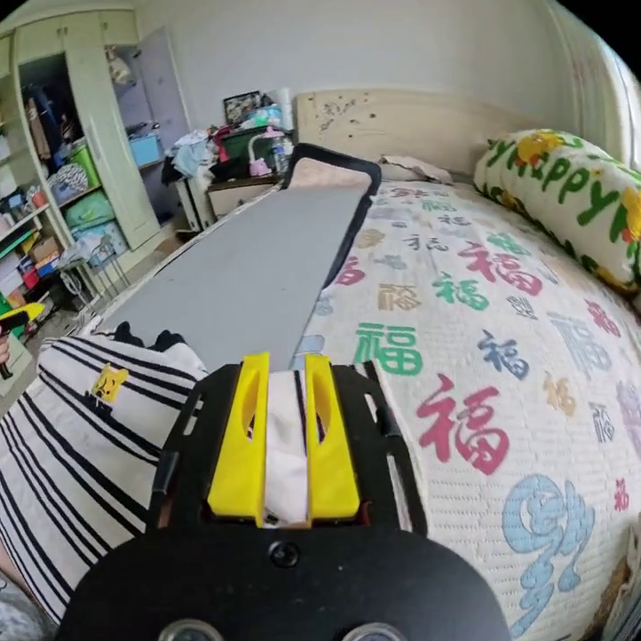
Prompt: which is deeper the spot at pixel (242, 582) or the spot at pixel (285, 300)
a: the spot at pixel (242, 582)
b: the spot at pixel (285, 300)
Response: b

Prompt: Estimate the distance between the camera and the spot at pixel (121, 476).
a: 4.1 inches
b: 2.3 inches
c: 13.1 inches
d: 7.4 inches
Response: d

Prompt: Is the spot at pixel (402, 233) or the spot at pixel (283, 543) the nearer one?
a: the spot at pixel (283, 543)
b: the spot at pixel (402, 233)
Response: a

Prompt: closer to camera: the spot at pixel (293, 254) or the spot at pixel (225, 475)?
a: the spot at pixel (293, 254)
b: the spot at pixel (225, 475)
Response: b

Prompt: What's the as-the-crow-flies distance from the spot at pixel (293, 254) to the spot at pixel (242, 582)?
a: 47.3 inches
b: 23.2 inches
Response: b

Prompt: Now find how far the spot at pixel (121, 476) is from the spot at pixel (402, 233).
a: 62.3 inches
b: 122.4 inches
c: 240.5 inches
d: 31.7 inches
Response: d

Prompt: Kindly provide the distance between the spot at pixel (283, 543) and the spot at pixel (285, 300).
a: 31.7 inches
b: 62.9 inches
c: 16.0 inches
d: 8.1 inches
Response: c

